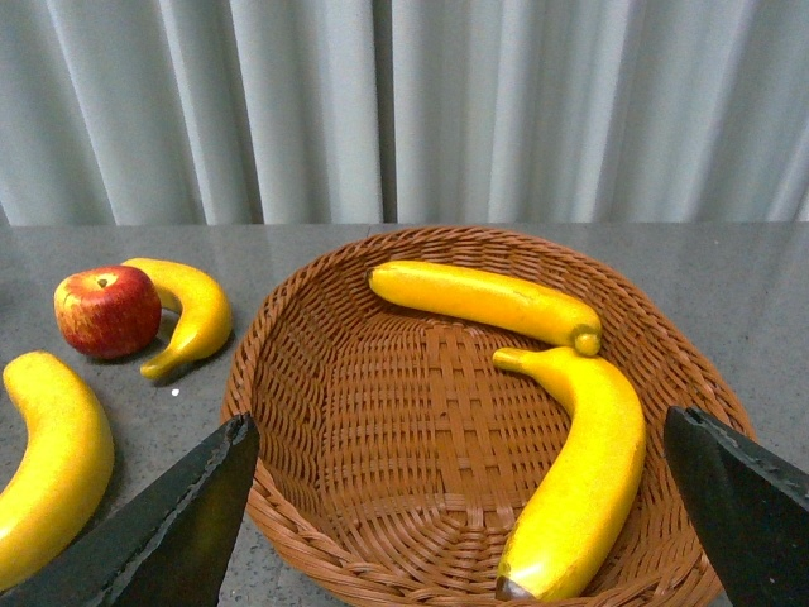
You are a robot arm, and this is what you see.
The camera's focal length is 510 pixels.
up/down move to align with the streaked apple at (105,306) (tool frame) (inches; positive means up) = -4
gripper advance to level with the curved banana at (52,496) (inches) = 3
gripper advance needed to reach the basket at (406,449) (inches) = 5
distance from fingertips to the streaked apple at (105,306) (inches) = 13
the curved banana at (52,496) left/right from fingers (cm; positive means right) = -17
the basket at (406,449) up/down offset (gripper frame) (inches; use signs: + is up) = -6
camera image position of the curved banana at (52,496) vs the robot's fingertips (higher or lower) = lower
